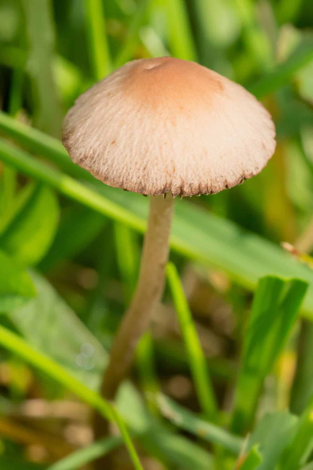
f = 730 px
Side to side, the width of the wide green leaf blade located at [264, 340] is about 4 millimetres.
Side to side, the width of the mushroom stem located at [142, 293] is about 3 millimetres.
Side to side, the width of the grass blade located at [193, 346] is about 2 millimetres.
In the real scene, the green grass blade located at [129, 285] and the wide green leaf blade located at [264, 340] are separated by 31 millimetres, point to point.
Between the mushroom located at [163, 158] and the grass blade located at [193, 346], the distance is 31 millimetres.
